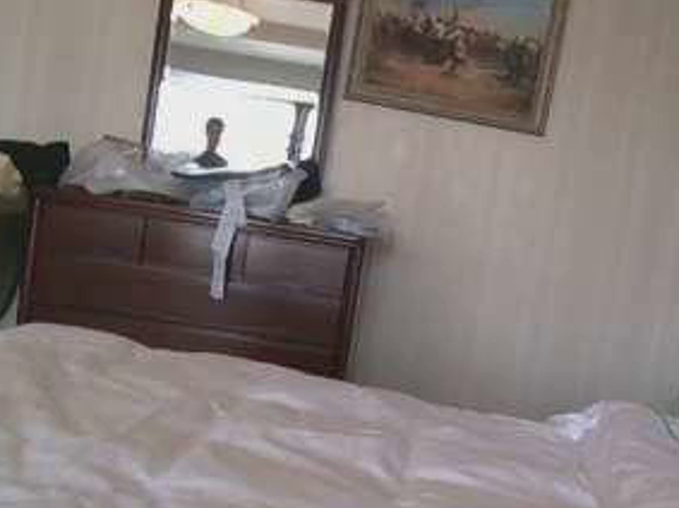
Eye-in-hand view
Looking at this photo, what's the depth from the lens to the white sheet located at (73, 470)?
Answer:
Approximately 1.06 metres
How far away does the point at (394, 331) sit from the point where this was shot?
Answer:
Approximately 3.85 metres
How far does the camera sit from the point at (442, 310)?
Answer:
Approximately 3.83 metres
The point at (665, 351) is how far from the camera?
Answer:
Approximately 3.75 metres
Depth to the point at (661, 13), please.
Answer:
Approximately 3.73 metres
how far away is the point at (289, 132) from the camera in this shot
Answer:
Approximately 3.81 metres
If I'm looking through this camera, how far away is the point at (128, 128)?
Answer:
Approximately 3.92 metres
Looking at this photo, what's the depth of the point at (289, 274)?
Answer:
Approximately 3.38 metres
